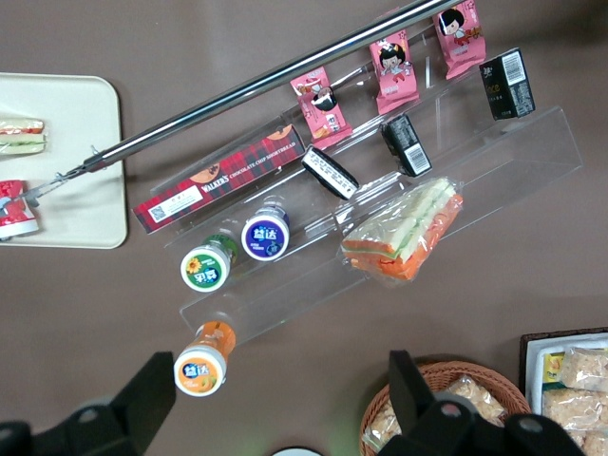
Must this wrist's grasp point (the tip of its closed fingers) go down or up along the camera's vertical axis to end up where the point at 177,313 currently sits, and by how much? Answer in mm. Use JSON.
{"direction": "down", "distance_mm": 92}

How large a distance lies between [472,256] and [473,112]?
0.231 meters

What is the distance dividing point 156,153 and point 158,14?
7.88 inches

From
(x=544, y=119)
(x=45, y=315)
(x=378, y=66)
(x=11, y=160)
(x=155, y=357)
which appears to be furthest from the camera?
(x=45, y=315)

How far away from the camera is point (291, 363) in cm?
64.8

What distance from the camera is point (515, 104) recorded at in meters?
0.418

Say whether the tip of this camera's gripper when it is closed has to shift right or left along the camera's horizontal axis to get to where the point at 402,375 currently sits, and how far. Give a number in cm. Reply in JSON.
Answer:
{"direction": "right", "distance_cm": 4.0}

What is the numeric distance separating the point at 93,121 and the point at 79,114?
0.075 ft

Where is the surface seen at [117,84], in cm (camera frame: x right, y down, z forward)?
(-28.9, -21.9, 54.9)

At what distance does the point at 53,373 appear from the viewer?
65.3 cm

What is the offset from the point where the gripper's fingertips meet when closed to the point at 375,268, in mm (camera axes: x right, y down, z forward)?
(80, -12, 229)

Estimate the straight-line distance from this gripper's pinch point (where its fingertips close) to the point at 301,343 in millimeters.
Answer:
508

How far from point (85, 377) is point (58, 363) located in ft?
0.177

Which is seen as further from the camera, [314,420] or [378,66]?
[314,420]

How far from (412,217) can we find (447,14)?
0.957 ft

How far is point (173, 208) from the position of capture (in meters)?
0.477

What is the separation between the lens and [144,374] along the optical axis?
0.118 m

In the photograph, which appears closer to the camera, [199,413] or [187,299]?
[187,299]

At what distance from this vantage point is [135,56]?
54.1 cm

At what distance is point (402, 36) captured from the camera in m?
0.473

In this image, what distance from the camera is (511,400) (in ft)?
1.983

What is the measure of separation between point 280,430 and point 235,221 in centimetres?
41.3

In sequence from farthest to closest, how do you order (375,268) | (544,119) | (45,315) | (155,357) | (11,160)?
1. (45,315)
2. (11,160)
3. (544,119)
4. (375,268)
5. (155,357)

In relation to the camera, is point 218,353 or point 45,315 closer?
point 218,353

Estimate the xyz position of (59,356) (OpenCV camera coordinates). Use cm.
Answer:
(-44.4, 22.8, 64.5)

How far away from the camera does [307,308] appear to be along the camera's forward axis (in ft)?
1.568

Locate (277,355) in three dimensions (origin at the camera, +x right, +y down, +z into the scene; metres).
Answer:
(-0.054, 0.225, 0.645)
